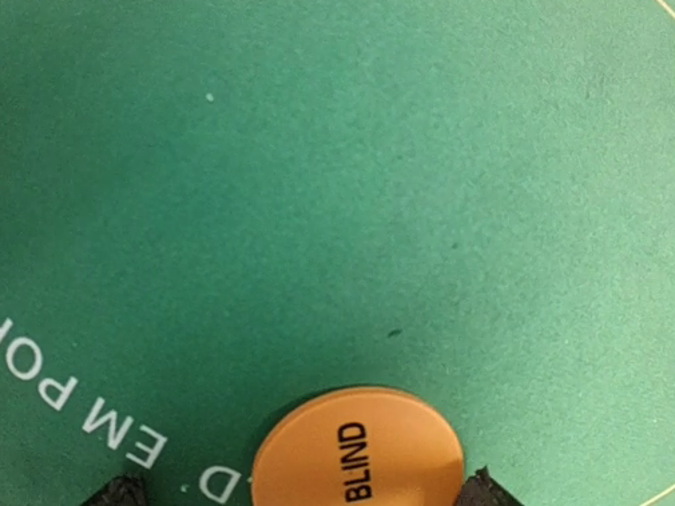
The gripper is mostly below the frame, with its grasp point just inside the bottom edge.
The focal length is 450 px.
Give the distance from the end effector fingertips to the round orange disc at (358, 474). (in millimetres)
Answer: My estimate: 15 mm.
